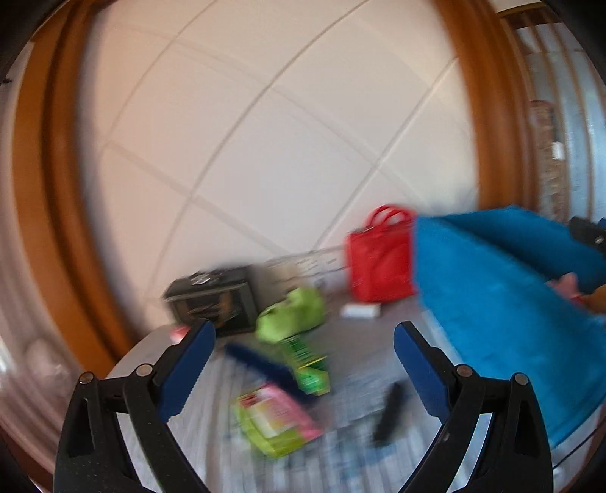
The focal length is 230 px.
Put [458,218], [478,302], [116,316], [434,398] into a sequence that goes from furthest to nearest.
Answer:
[116,316], [458,218], [478,302], [434,398]

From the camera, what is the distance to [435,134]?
2.178 ft

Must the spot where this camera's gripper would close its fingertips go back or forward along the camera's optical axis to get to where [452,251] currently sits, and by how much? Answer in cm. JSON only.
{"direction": "forward", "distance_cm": 24.8}

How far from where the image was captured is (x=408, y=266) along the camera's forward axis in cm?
63.0

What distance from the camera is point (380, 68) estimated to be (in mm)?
562

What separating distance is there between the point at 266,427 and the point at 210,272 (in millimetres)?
460

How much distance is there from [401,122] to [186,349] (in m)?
0.835

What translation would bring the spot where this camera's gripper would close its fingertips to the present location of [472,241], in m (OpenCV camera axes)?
(0.296, -0.060, 0.195)

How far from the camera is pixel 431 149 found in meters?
0.683

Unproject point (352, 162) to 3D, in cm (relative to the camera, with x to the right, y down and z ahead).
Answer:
(15.9, -29.3, 67.2)

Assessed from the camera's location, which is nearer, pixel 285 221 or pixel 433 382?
pixel 433 382

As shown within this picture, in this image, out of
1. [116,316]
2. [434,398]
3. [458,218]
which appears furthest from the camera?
[116,316]

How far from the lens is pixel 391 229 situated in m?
0.649

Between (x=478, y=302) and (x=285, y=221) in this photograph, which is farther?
(x=285, y=221)

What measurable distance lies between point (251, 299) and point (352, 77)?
762 mm

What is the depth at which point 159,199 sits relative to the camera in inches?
24.40

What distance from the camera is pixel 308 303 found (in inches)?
24.20

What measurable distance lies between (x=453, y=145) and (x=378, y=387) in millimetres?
864

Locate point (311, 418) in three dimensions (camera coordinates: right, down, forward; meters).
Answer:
(0.019, 0.327, 0.389)

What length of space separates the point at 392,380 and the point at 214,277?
54.2 centimetres

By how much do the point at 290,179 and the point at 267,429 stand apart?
641 millimetres

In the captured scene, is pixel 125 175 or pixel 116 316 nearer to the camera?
pixel 125 175

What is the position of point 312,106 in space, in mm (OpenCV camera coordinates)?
(33, -449, 596)

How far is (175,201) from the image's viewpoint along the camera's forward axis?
63.2 centimetres

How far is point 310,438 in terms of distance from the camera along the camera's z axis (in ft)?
1.113

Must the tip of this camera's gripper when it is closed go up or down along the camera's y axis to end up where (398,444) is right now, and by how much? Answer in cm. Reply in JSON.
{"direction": "down", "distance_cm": 30.5}

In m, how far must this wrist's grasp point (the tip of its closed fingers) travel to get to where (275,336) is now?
0.478
